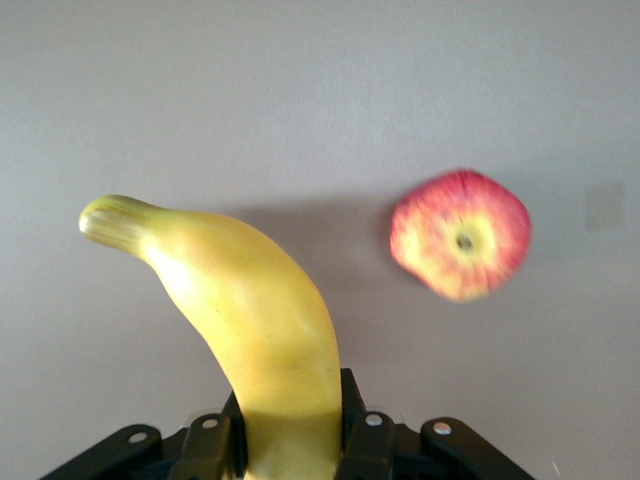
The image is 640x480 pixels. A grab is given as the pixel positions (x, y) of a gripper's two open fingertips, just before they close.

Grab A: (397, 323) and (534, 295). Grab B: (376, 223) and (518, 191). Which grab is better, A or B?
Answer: B

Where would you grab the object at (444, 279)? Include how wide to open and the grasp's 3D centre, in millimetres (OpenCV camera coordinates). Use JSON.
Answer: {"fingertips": [[413, 291], [490, 160]], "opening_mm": 85, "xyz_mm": [72, -9, 219]}

